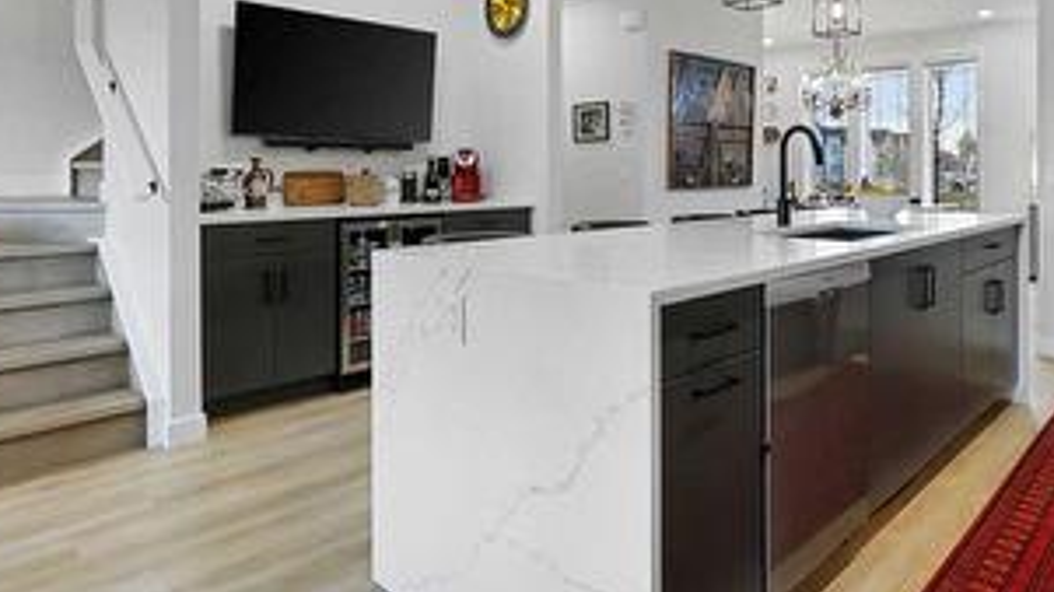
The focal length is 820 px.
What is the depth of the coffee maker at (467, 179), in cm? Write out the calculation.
Endpoints: (466, 148), (466, 203)
Real size ~ 34.8 cm
Size in the image = 203 - 148 = 55 px
Distance from the camera = focal length * real size / size in the image = 820 * 34.8 / 55 = 518.8 cm
